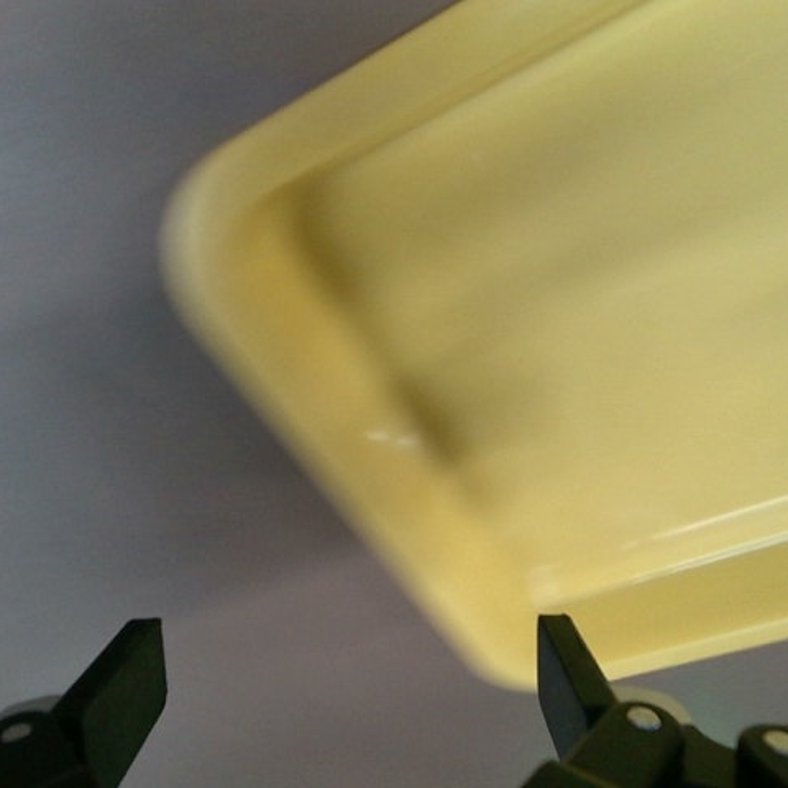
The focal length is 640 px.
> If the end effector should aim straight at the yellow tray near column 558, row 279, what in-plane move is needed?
Adjust 6.3 cm right and 9.1 cm up.
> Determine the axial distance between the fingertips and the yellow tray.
4.3 cm ahead.
